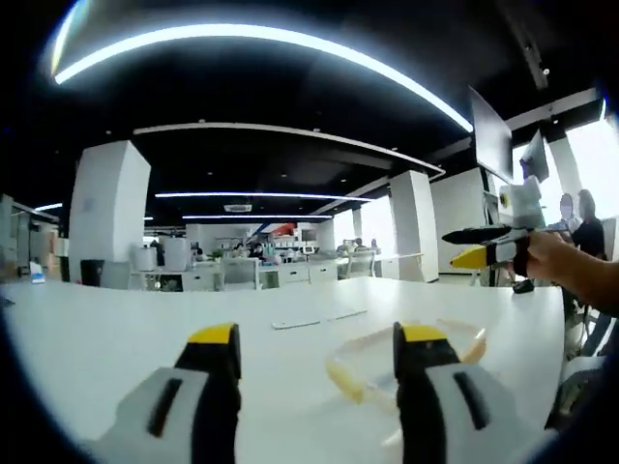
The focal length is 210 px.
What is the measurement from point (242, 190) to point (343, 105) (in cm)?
357.9

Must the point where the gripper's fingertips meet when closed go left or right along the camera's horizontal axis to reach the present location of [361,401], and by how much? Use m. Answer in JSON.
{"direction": "right", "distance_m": 0.045}

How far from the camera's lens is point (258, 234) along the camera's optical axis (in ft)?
21.061

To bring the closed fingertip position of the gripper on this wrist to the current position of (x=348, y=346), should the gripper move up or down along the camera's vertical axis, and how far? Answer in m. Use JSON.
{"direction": "down", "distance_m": 0.095}

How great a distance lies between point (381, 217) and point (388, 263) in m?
3.944

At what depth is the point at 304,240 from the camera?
6017mm

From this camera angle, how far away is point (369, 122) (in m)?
3.006

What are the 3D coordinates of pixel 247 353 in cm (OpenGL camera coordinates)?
(-13.5, -25.1, -34.8)

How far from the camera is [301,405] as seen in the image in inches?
7.66

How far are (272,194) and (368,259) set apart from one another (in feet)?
11.671

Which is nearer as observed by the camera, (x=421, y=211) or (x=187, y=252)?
(x=187, y=252)

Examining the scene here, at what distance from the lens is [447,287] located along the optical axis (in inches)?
28.47

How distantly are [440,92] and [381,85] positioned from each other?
0.870 m

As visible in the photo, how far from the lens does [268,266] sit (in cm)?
292.4

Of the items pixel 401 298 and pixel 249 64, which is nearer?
pixel 401 298

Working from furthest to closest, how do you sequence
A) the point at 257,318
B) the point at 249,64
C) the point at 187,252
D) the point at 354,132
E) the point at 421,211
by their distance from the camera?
1. the point at 421,211
2. the point at 354,132
3. the point at 187,252
4. the point at 249,64
5. the point at 257,318

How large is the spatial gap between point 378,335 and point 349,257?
265.0cm

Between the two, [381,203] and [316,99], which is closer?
[316,99]

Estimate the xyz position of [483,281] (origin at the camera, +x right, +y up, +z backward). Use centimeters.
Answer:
(242.2, -71.9, -207.2)

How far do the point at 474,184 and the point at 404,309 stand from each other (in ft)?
18.579

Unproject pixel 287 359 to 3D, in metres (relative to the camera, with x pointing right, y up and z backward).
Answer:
(-0.048, -0.244, -0.331)

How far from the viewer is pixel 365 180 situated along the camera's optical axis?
5577mm

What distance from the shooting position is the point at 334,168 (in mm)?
4761

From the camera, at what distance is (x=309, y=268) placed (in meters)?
2.683

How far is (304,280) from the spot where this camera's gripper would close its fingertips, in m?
2.565

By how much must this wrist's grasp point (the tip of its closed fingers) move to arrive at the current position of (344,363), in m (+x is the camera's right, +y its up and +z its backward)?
(0.037, -0.095, -0.063)

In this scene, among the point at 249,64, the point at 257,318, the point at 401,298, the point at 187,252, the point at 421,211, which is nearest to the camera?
the point at 257,318
